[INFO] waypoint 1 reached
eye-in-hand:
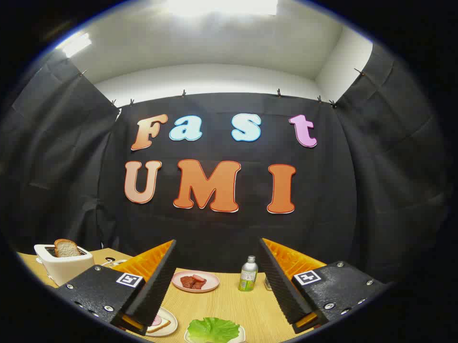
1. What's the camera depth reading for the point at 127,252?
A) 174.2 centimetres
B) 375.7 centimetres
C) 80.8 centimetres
C
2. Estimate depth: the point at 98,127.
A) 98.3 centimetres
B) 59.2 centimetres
A
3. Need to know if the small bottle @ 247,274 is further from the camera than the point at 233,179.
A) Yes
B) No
B
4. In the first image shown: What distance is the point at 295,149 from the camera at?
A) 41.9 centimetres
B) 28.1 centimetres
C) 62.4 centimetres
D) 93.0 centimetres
D
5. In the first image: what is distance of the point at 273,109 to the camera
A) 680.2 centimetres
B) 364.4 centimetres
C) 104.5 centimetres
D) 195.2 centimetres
C
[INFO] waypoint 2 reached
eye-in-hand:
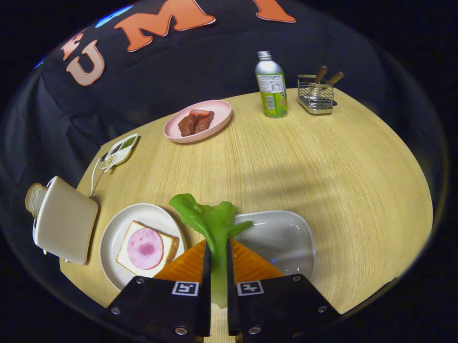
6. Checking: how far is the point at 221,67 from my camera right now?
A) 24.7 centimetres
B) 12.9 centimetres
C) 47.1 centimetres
C
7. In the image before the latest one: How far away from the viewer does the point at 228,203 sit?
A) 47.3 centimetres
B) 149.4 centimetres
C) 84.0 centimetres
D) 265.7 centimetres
C
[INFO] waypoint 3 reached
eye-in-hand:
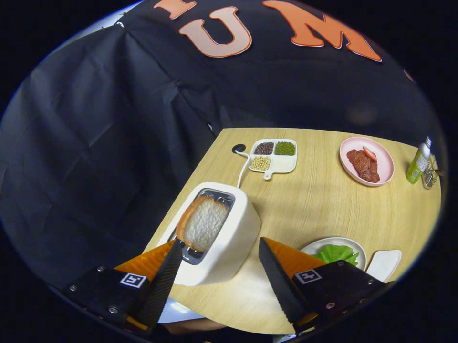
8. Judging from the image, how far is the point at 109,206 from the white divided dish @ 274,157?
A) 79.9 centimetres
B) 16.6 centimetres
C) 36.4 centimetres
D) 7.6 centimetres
A
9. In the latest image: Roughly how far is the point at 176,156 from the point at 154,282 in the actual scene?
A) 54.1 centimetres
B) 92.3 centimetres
B
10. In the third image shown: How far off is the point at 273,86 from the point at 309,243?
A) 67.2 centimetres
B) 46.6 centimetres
A
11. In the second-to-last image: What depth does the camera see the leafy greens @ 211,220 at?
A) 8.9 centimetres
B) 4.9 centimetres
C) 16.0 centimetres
C
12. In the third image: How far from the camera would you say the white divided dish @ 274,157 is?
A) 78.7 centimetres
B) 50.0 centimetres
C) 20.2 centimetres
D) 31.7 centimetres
B
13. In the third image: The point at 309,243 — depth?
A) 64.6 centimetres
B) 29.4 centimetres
B
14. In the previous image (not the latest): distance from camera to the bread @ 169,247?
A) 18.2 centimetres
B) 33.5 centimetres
A
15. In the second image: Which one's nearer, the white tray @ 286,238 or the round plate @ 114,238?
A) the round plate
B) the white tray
B
